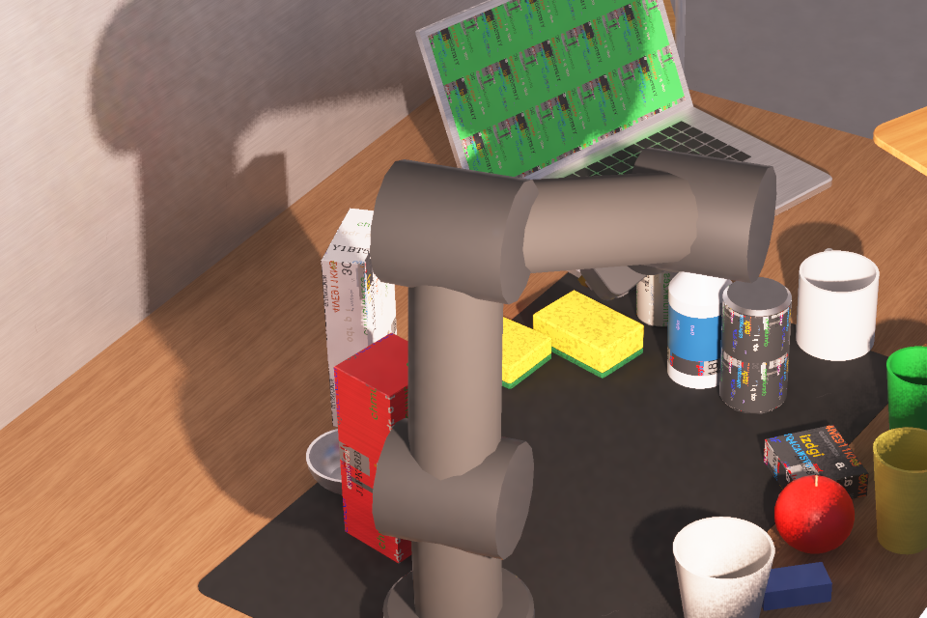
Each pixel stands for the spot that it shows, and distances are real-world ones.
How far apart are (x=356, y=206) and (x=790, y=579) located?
79.3 cm

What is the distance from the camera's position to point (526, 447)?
2.138 metres

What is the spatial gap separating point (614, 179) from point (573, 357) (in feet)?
1.632

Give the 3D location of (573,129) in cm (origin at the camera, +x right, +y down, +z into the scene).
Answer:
(12.3, -20.1, 287.6)

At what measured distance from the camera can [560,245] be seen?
2.047 metres

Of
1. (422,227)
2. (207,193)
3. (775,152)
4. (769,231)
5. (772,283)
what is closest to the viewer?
(422,227)

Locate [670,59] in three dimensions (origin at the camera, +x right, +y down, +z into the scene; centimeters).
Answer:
(23.9, -28.8, 295.7)

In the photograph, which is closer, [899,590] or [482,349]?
[482,349]

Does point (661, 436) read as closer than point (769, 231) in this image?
No

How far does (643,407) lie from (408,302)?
0.511 metres

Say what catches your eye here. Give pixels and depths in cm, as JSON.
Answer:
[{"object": "cup", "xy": [722, 568], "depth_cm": 224.3}]

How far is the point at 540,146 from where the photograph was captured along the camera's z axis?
2.850 meters

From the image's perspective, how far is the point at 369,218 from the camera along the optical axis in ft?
8.030

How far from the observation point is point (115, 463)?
2.458 m

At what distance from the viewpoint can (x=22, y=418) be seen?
99.35 inches

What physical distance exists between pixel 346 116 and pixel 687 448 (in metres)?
0.660

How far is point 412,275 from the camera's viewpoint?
2.013 metres

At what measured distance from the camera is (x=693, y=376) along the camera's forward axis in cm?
252.5
